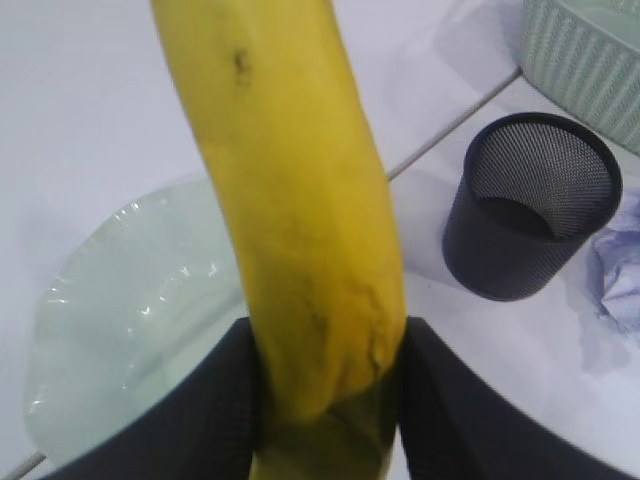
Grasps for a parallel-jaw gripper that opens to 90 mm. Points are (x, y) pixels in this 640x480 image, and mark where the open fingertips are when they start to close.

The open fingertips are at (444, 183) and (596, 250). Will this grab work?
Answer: Yes

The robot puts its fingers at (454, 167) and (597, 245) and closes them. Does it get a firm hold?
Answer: Yes

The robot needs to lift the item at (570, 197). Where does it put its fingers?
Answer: [[459, 160], [602, 237]]

